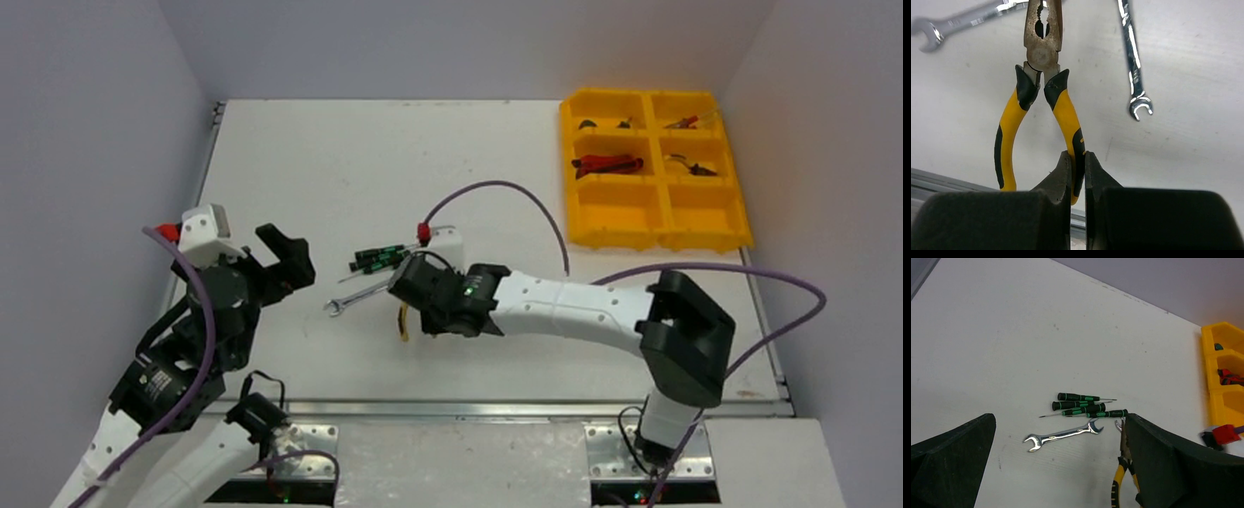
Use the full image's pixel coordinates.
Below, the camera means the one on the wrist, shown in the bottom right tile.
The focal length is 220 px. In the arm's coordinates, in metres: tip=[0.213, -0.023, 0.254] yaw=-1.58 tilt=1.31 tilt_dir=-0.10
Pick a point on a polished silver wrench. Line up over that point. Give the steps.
Polished silver wrench: at (1062, 435)
Going straight down, the gripper lands at: (1017, 461)
Gap right in the image: about 0.083 m
Gap up in the image: about 0.052 m
Image right, in the arm's axes = (cos(yaw), sin(yaw)) = (cos(-1.58), sin(-1.58)) = (-0.009, -1.000)
Image up, in the arm's axes = (-sin(yaw), cos(yaw)) = (1.000, -0.009)
Move = gap right * image right + gap up * image up = 0.083 * (-0.009, -1.000) + 0.052 * (1.000, -0.009) = (0.051, -0.083) m
New position = tip + move = (0.213, -0.023) + (0.051, -0.083) = (0.264, -0.106) m
Length of the move = sqrt(0.051^2 + (-0.083)^2) = 0.097 m
Already lined up (within 0.02 m)? 0.097 >= 0.02, so no
